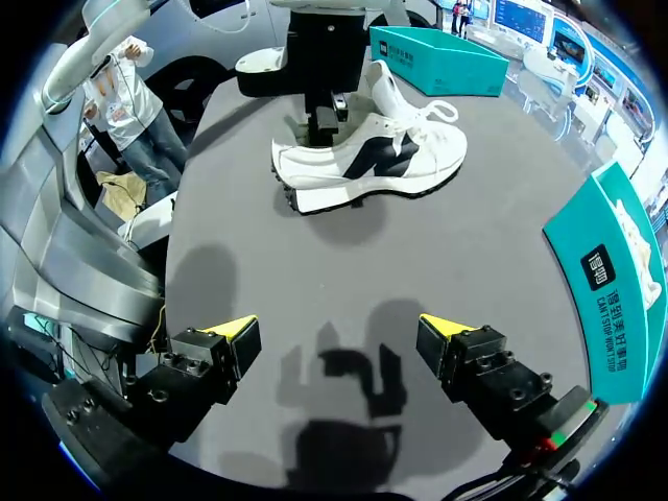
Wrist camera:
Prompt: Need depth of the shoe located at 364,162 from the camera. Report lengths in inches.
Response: Around 9.6 in

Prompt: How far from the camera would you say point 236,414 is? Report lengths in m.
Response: Around 0.184 m

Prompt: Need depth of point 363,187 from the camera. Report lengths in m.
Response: Around 0.279 m

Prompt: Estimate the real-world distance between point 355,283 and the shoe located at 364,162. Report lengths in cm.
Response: Around 14.0 cm

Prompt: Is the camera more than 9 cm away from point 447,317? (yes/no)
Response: Yes

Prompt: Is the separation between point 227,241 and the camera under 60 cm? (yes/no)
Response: Yes

